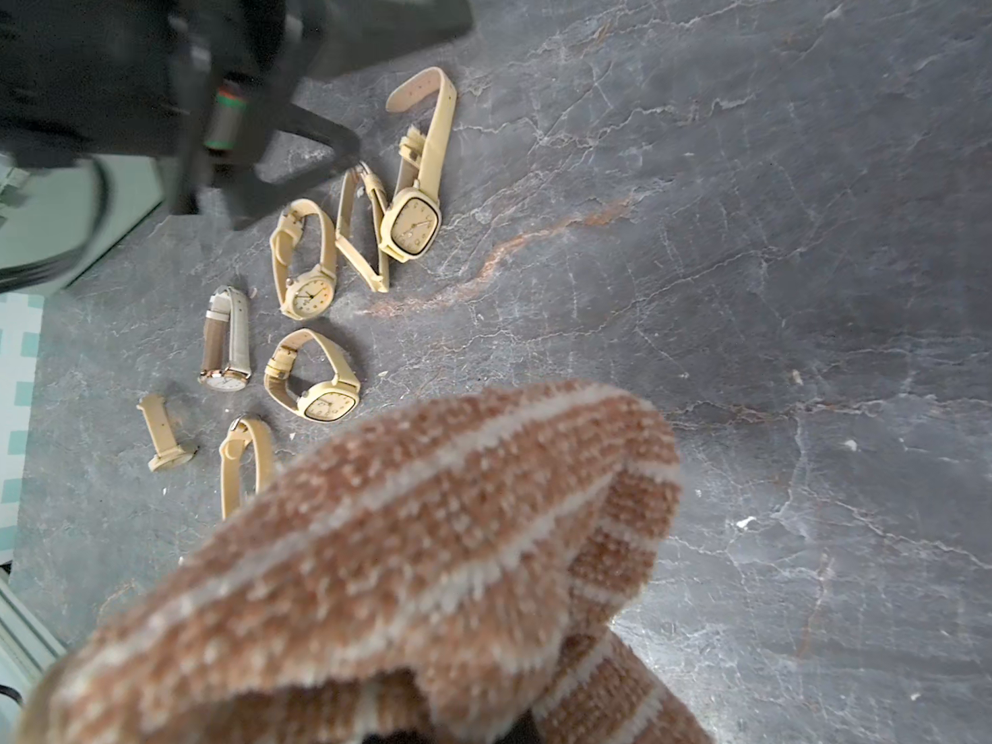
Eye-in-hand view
the brown striped cloth near (x=497, y=532) is the destination; in depth from the camera, the watch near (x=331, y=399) goes closer
the depth move for the brown striped cloth near (x=497, y=532) to reach the dial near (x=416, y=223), relative to the camera, is farther
The brown striped cloth near (x=497, y=532), compared to the watch, appears on the right side in the image.
The brown striped cloth near (x=497, y=532) is the target; the vertical direction the dial needs to travel in the image is down.
